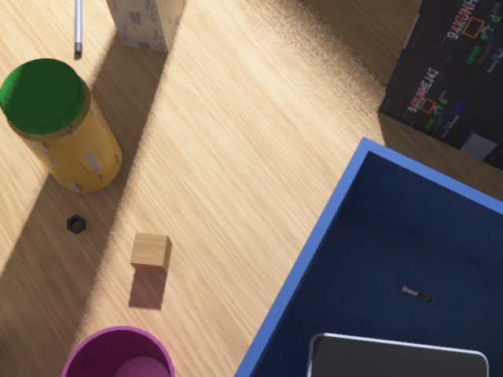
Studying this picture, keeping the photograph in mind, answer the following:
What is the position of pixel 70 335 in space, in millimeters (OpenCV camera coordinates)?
(-168, 136, 498)

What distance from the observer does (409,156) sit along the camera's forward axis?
56.5 centimetres

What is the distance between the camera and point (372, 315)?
50.1 cm

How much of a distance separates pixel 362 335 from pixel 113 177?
288 millimetres

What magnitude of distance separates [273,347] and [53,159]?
0.845ft

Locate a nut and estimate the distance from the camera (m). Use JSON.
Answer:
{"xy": [73, 220], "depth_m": 0.534}

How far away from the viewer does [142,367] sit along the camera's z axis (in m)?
0.484

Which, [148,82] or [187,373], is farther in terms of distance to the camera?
[148,82]

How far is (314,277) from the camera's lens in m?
0.514

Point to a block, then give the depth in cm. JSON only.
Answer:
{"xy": [151, 253], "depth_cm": 49.5}

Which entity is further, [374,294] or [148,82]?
[148,82]

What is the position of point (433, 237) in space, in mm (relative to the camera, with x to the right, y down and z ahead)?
(173, 47, 511)

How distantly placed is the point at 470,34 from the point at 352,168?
0.465 ft

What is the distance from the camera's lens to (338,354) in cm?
43.1

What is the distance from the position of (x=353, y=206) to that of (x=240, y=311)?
15.2 centimetres

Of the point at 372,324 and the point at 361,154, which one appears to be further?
the point at 372,324

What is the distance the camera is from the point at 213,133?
1.889 ft

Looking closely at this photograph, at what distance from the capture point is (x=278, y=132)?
576 millimetres

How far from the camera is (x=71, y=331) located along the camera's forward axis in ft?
1.638
